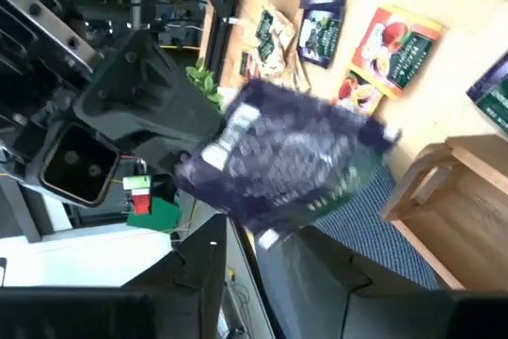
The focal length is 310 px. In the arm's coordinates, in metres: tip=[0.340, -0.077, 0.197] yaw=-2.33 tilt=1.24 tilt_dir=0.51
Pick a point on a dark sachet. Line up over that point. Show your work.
Dark sachet: at (293, 156)
Spot straight below the gripper: (266, 224)
Offset right in the picture ≈ -0.002 m
Offset up in the picture ≈ 0.024 m
Picture right, in the arm's axes = (cos(yaw), sin(yaw)) = (cos(-2.33), sin(-2.33)) = (-0.688, -0.725)
Picture up, in the arm's axes = (-sin(yaw), cos(yaw)) = (0.725, -0.688)
Move = offset right × picture right + offset up × picture up = -0.002 × (-0.688, -0.725) + 0.024 × (0.725, -0.688) = (0.019, -0.015) m
Goal = tip + move = (0.340, -0.077) + (0.019, -0.015) = (0.359, -0.092) m
Distance to move = √(0.019² + (-0.015)²) = 0.024 m
Already lined up (within 0.02 m)? 0.024 ≥ 0.02, so no
